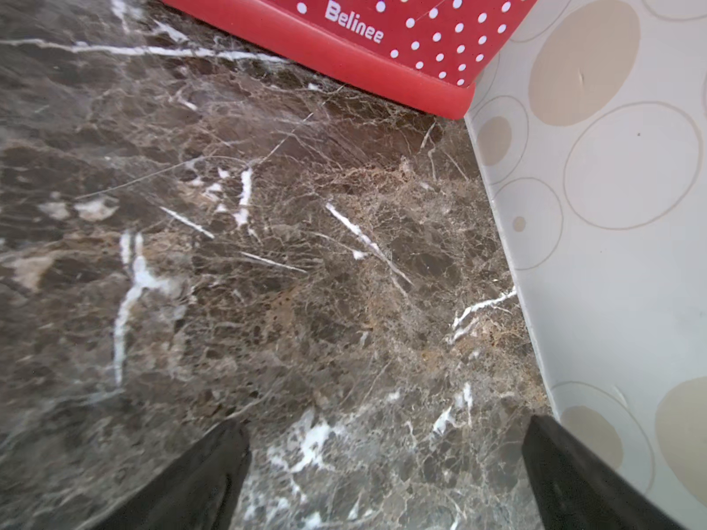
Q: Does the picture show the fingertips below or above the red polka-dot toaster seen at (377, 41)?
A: Below
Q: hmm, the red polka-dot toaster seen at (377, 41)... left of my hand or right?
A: Left
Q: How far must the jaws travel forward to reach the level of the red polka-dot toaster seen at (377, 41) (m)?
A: 0.209 meters
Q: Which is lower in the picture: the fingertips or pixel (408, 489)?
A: Pixel (408, 489)
